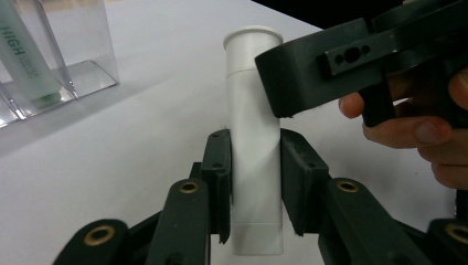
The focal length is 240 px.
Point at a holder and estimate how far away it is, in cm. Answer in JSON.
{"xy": [59, 66], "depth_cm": 18.4}
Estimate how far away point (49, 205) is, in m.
0.144
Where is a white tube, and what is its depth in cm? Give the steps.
Pixel: (254, 126)
Edge pixels: (231, 140), (278, 140)
Size in the image = 278 − 231 = 47 px
Actual size ≈ 1.7 cm
Depth = focal length × actual size ÷ size in the image = 240 × 1.7 ÷ 47 = 8.7 cm
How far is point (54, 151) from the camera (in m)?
0.172
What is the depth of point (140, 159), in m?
0.179
